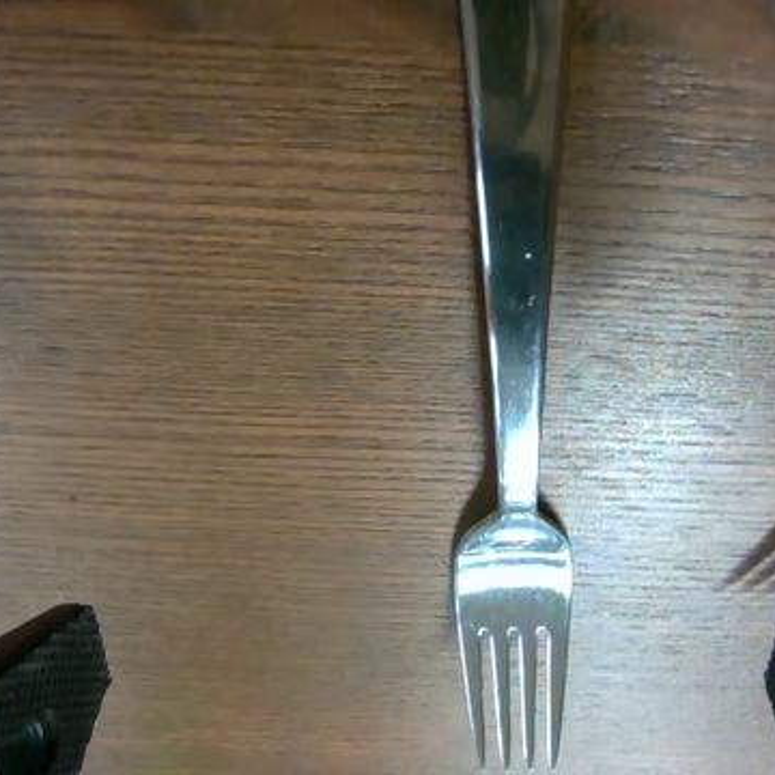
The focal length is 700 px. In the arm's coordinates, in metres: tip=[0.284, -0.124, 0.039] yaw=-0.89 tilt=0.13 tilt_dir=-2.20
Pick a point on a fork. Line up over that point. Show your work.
Fork: at (515, 323)
Where the gripper would land: (421, 431)
Error right in the picture ≈ 0.016 m
Error up in the picture ≈ 0.024 m
Picture right, in the arm's axes = (cos(yaw), sin(yaw)) = (cos(-0.89), sin(-0.89)) = (0.629, -0.777)
Picture up, in the arm's axes = (-sin(yaw), cos(yaw)) = (0.777, 0.629)
Move = error right · picture right + error up · picture up = 0.016 · (0.629, -0.777) + 0.024 · (0.777, 0.629) = (0.029, 0.003) m
Target = tip + move = (0.284, -0.124) + (0.029, 0.003) = (0.313, -0.121) m
Length of the move = √(0.029² + 0.003²) = 0.029 m
Lined up already (within 0.02 m)? 0.029 ≥ 0.02, so no
